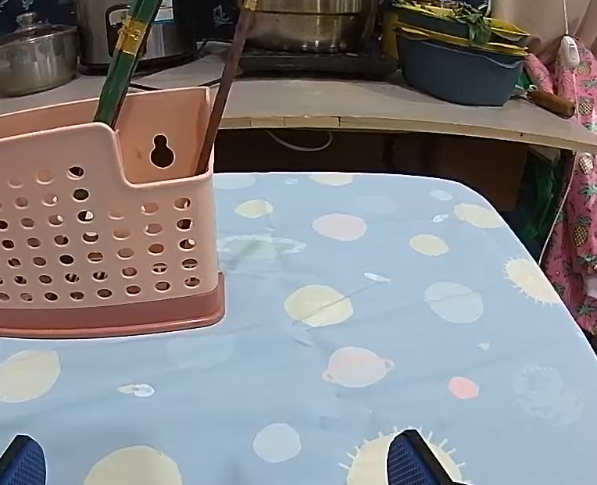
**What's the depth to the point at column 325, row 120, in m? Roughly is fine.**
0.63 metres

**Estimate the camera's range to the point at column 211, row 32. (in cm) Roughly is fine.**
111 centimetres

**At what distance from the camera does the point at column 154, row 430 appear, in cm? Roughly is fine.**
24 centimetres

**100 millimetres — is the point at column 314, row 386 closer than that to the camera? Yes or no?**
no

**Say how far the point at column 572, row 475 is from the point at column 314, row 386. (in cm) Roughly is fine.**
16 centimetres

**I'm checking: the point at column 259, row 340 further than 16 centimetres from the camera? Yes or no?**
yes

